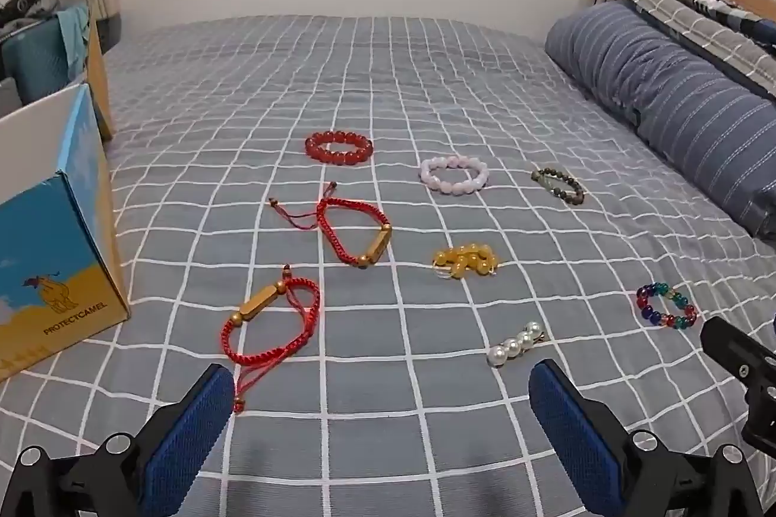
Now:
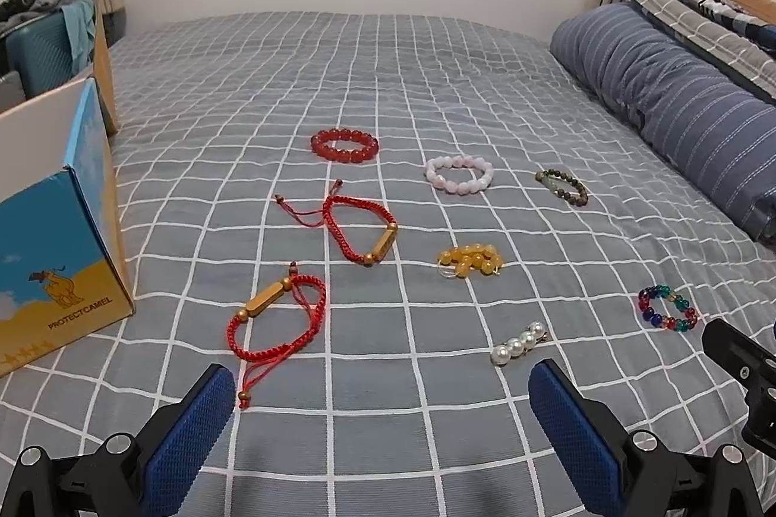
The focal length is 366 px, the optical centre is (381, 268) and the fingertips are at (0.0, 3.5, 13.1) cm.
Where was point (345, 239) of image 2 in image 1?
[339, 241]
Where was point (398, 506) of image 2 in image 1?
[395, 510]
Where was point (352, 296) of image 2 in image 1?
[346, 298]
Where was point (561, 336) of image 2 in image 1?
[558, 335]
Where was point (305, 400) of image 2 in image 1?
[300, 404]
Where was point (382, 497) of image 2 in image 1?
[379, 501]
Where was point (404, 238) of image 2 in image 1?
[398, 239]
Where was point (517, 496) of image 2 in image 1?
[515, 498]
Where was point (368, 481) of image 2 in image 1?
[364, 484]
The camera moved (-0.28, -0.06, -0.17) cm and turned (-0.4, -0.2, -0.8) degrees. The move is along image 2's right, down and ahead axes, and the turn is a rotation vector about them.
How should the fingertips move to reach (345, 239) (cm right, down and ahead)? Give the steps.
In image 1: (339, 241)
Lens distortion: small
With the camera's turn undone = (339, 241) rotated by (0.4, 0.2, 0.8) degrees = (341, 238)
Shift in x = 341 - 345 = -4 px, too small to triangulate
Depth by eye ≈ 27.0 cm
Right of the camera = (x - centre x) × depth / focal length = (345 - 381) × 27.0 / 366 = -2.7 cm
Down from the camera = (y - centre y) × depth / focal length = (239 - 268) × 27.0 / 366 = -2.1 cm
From the fingertips = (right, down, depth) - fingertips = (-2.7, -2.1, 27.0) - (0.0, 3.5, 13.1) = (-2.7, -5.6, 13.9) cm
If I closed now, would that point be between the fingertips? no
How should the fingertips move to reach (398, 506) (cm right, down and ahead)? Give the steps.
In image 1: (395, 510)
Lens distortion: too large to triangulate
Depth by eye ≈ 14.0 cm
Right of the camera ≈ 0.8 cm
Down from the camera ≈ 10.8 cm
From the fingertips = (right, down, depth) - fingertips = (0.8, 10.8, 14.0) - (0.0, 3.5, 13.1) = (0.8, 7.3, 0.9) cm
If I closed now, would that point be between the fingertips? no
